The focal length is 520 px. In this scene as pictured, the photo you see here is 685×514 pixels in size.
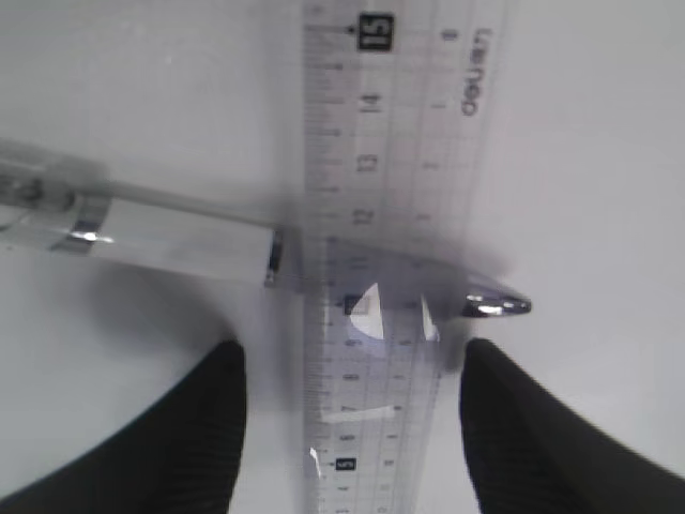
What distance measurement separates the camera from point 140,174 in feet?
0.316

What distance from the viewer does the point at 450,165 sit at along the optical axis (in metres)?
0.097

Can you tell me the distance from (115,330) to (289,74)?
0.065 meters

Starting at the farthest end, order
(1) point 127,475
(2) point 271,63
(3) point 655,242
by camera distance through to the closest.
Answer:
(3) point 655,242 → (2) point 271,63 → (1) point 127,475

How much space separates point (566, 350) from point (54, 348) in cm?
11.4

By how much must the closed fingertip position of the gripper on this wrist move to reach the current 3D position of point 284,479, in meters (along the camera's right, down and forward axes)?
(-0.018, 0.030, 0.016)

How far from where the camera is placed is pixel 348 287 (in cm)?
10.2

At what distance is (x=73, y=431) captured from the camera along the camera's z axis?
12.3cm

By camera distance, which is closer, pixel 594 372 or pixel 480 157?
pixel 480 157

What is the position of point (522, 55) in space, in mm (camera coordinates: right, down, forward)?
(31, -32, 92)

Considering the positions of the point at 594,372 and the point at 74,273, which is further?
the point at 594,372

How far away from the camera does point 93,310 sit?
108mm

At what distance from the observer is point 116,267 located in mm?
105

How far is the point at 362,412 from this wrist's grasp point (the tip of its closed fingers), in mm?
8

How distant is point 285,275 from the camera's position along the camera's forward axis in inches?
3.97

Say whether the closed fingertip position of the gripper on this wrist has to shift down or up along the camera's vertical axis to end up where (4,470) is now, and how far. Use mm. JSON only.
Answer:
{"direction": "down", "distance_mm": 24}

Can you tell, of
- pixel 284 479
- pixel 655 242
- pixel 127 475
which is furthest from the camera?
pixel 284 479

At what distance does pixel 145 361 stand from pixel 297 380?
0.111ft

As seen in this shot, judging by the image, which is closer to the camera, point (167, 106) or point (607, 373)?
point (167, 106)

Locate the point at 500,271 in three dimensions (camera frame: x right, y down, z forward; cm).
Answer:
(3.4, 0.7, 11.3)

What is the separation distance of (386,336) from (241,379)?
0.106ft

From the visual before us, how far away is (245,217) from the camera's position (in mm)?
102

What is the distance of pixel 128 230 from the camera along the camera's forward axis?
9.4 centimetres

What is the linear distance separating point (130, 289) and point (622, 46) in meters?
0.103

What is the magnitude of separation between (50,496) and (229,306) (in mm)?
51

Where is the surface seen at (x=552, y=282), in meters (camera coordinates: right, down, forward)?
(0.046, 0.009, 0.115)

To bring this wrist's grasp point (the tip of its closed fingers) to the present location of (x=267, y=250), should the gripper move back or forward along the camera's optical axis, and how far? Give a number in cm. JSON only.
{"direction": "back", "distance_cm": 2.2}
